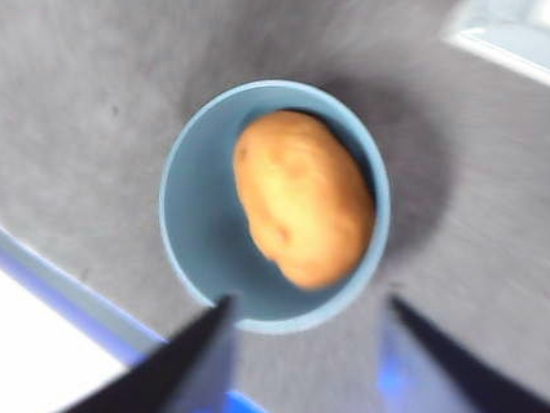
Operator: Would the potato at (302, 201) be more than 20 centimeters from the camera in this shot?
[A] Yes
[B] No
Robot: [A] Yes
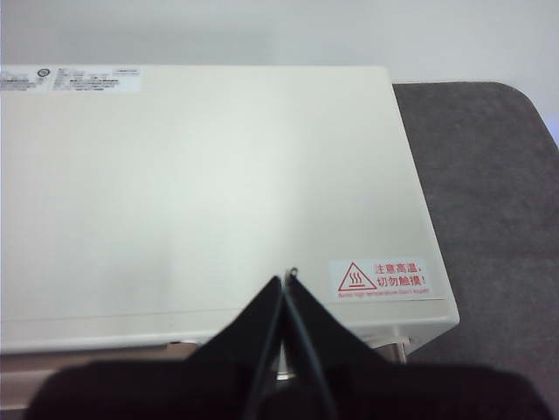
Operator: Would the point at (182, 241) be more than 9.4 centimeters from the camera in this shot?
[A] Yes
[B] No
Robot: [A] Yes
